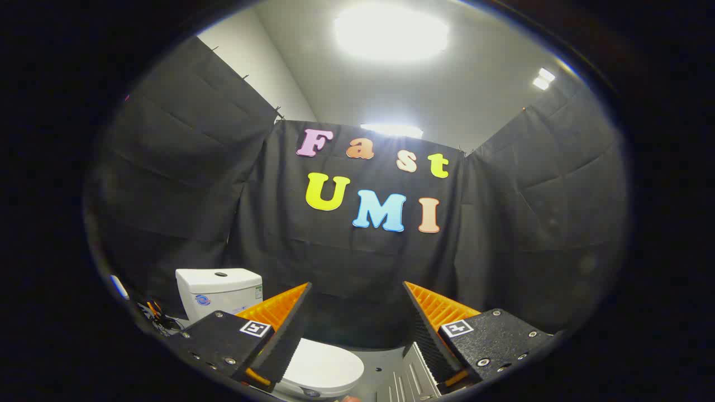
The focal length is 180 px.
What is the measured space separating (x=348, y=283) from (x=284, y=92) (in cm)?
294.9

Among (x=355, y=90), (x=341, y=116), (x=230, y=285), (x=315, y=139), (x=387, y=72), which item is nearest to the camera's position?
(x=230, y=285)

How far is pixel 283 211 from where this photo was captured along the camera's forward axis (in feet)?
4.137

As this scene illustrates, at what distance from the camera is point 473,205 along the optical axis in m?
1.188

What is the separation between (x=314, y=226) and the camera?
4.098ft

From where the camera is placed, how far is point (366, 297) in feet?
3.610

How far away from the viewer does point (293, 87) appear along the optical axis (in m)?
2.227

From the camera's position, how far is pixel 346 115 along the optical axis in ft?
10.332

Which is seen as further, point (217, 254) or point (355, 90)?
point (355, 90)

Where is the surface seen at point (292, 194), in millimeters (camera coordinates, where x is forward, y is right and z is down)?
(1310, -534, -86)

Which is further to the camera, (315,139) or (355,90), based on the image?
(355,90)

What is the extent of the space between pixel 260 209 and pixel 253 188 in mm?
225

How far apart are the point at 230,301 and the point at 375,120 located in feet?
11.856

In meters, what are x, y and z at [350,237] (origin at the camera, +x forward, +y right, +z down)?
(1.238, -0.084, 0.271)

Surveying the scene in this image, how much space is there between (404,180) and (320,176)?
0.672 meters

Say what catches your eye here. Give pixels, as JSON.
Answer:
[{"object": "closed lid", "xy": [324, 368]}, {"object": "tank", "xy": [218, 290]}]

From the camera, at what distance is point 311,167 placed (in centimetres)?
143.9

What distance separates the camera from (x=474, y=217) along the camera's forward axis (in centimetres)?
113.1
